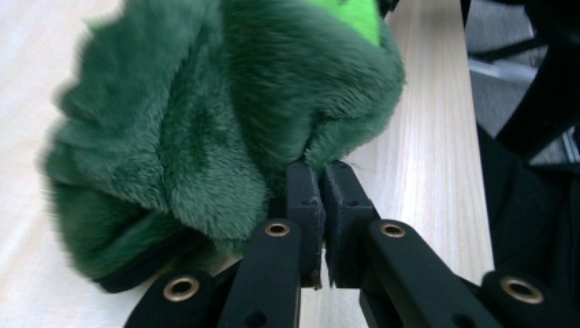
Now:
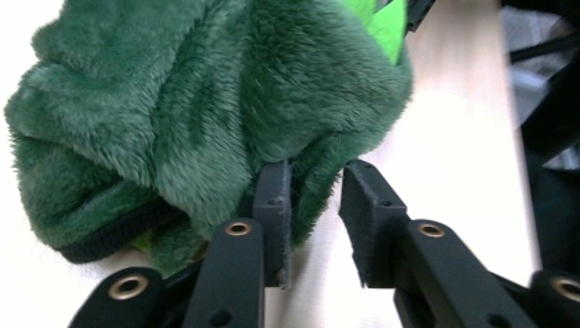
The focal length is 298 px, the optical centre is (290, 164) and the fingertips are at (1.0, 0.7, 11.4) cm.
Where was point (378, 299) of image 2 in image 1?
[344, 301]
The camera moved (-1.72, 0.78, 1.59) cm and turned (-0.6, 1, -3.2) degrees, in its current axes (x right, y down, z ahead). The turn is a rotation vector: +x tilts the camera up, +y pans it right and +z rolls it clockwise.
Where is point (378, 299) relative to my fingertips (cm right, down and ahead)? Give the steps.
Match in image 1: (344, 301)
Lens distortion: small
Without the rotation = (344, 301) rotated by (0.6, -1, 3.2) degrees = (331, 299)
Shift in x = 331 − 378 = -47 px
Pixels from centre = 331 − 290 = 41 px
Depth = (focal length × move right − pixels from centre × move ahead) / shift = (298 × (-1.72) − 41 × 1.59) / (-47) = (-512.56 − 65.19) / (-47) = -577.75 / (-47) = 12.3 cm
Right of the camera = (x − centre x) × depth / focal length = (378 − 290) × 12.3 / 298 = 3.6 cm
Down from the camera = (y − centre y) × depth / focal length = (299 − 164) × 12.3 / 298 = 5.6 cm
From the fingertips = (right, down, depth) − fingertips = (3.6, 5.6, 12.3) − (1.0, 0.7, 11.4) = (2.6, 4.9, 0.9) cm
If I closed now, would that point be between the fingertips? no
